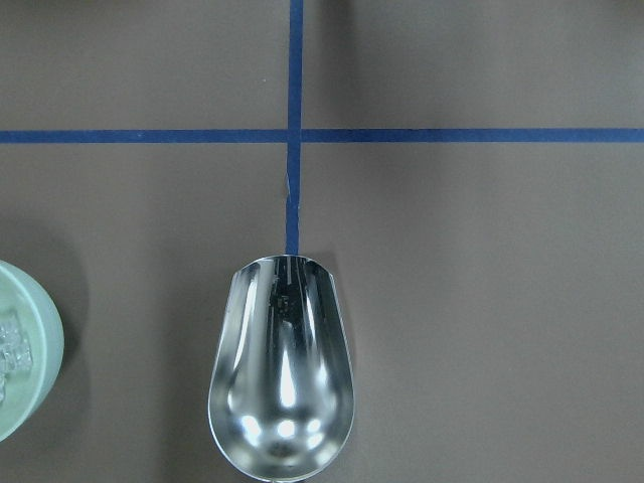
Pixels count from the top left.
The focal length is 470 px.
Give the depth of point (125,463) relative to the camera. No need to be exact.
roughly 0.35 meters
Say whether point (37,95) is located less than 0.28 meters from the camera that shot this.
no
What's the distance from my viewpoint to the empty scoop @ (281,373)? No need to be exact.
roughly 0.32 meters
